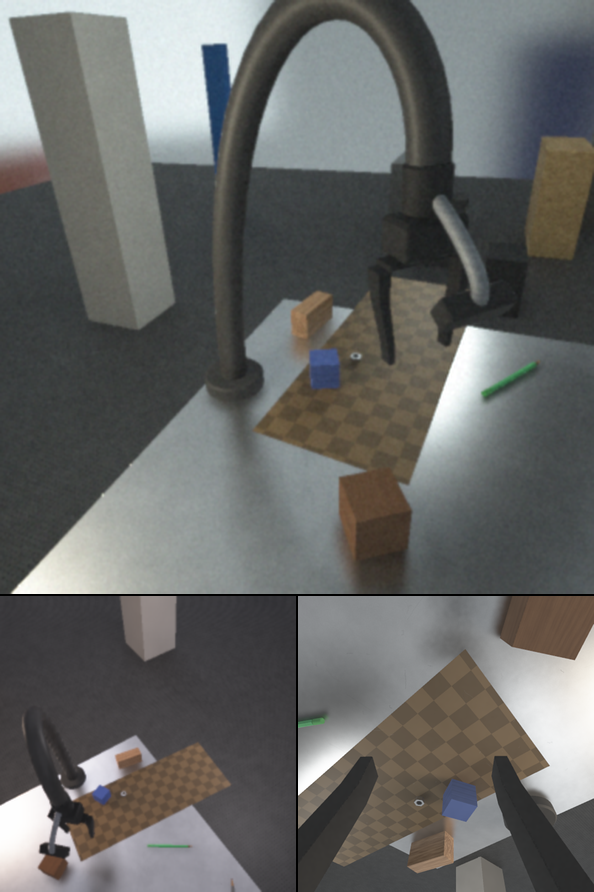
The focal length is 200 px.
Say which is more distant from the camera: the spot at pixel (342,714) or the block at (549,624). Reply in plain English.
Seen from the camera, of the spot at pixel (342,714) and the block at (549,624) the further one is the spot at pixel (342,714).
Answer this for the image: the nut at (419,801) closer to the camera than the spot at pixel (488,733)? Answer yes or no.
No.
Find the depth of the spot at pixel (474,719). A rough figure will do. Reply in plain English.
The distance between the lens and the spot at pixel (474,719) is 27 centimetres.
